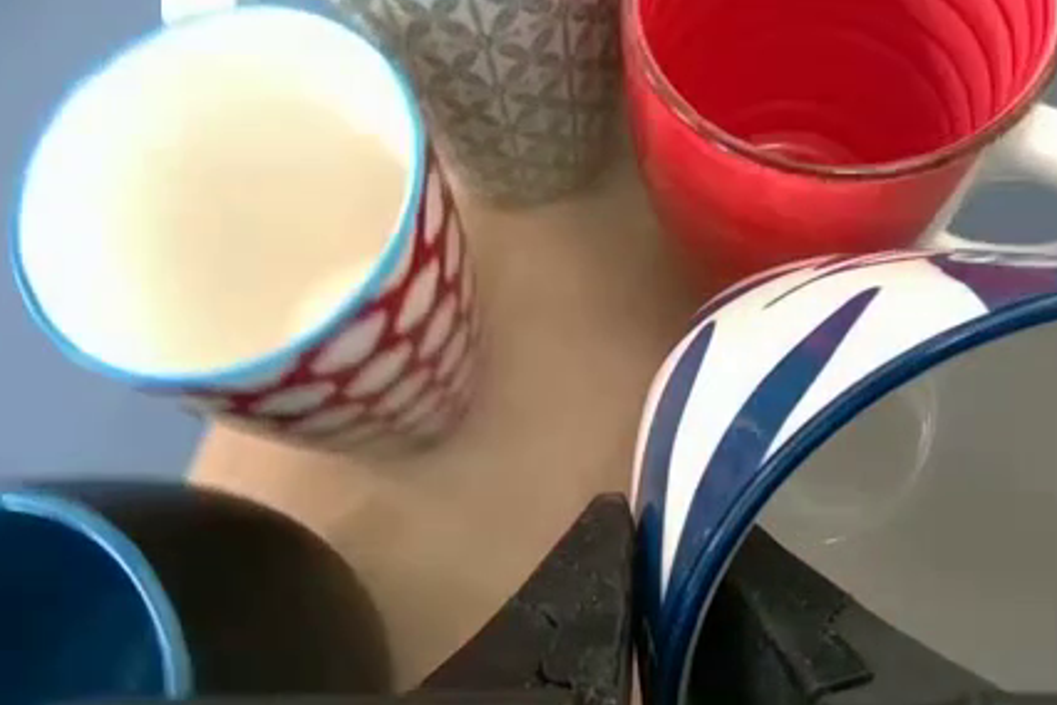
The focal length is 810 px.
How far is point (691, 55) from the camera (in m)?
0.20
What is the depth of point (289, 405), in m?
0.16
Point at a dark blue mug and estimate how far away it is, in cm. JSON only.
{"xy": [35, 597], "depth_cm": 16.8}
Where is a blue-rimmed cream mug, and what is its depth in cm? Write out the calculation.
Location: (239, 254)
Edges: (203, 407), (340, 24)
Size in pixels = sqrt((340 - 203)**2 + (407 - 24)**2) = 407 px
Real size ~ 8.0 cm
Depth = focal length * real size / size in pixels = 810 * 8.0 / 407 = 15.9 cm
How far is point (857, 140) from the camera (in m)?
0.23
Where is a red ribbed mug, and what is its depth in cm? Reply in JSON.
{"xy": [844, 58], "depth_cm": 20.5}
